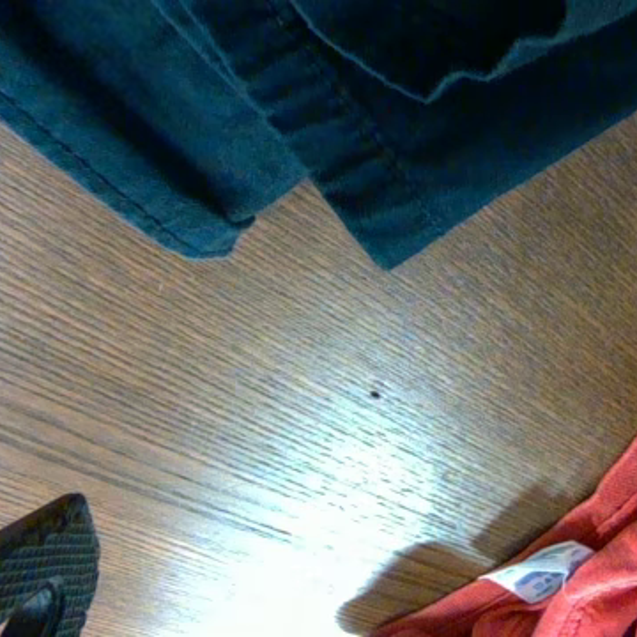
Measure the small white label at (531, 577) for me, longest side. Reply in plain English.
I make the small white label at (531, 577) about 0.033 metres.
depth check: the dark navy garment at (197, 103) vs the small white label at (531, 577), which is farther
Reply in plain English.
The small white label sits farther back.
How far apart are the small white label at (531, 577) and the dark navy garment at (197, 103) in real space, point to point? Reply in plain English.
Approximately 0.189 metres.
